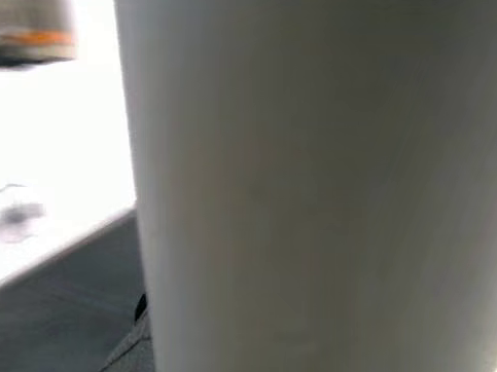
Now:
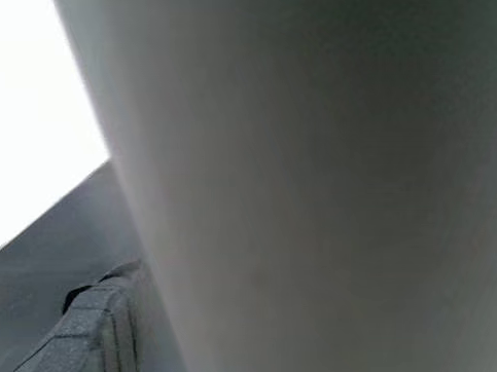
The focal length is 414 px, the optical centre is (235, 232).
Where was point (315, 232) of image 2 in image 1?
out of view
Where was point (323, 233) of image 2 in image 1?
out of view
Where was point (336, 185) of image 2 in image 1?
out of view
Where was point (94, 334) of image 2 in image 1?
out of view
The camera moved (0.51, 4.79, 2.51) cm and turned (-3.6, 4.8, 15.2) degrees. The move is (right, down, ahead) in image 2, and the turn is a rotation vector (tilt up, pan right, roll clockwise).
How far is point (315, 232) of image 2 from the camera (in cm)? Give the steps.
Same point in image 1: out of view, so can't triangulate
Estimated depth ≈ 5.8 cm
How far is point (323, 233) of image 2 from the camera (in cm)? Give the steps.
Same point in image 1: out of view, so can't triangulate
Estimated depth ≈ 5.8 cm
